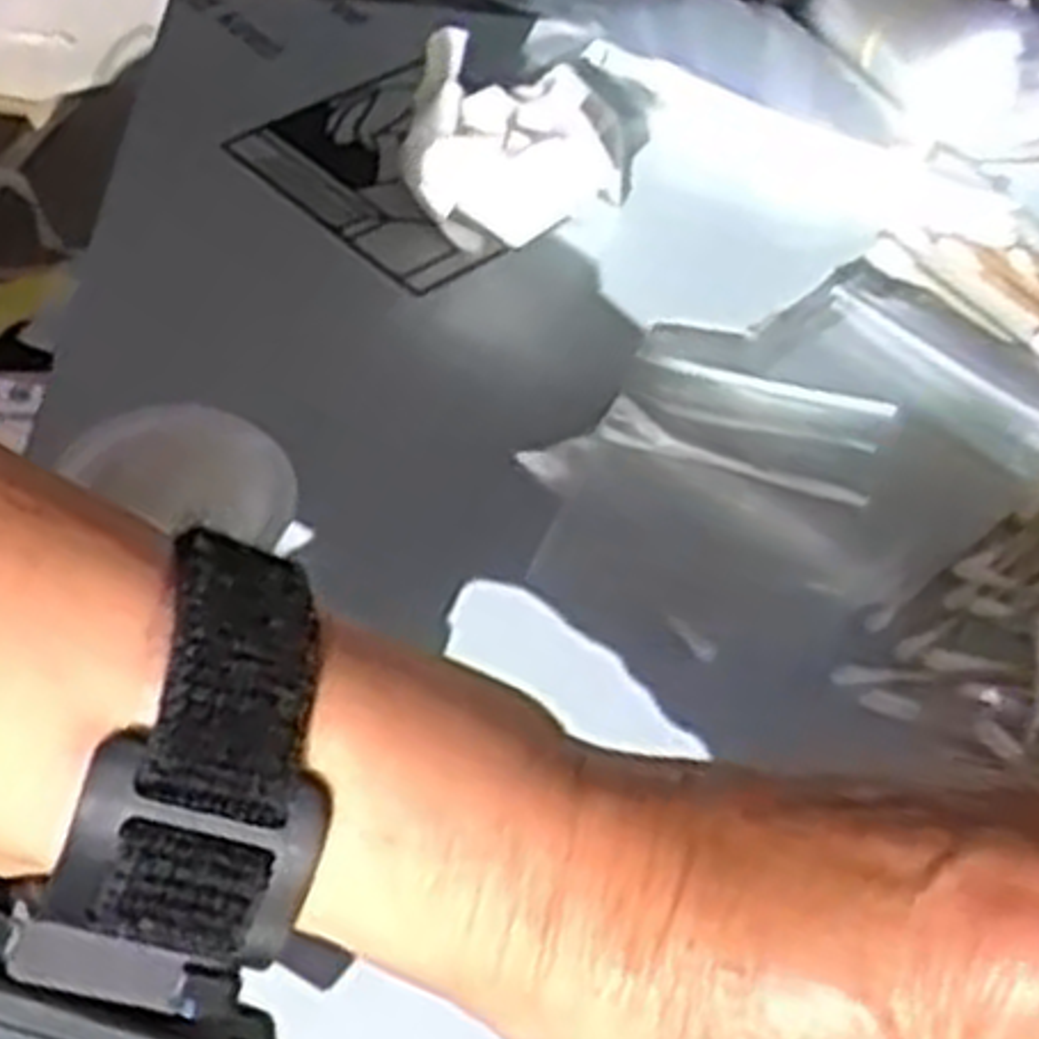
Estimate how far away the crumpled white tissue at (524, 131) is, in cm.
50.9
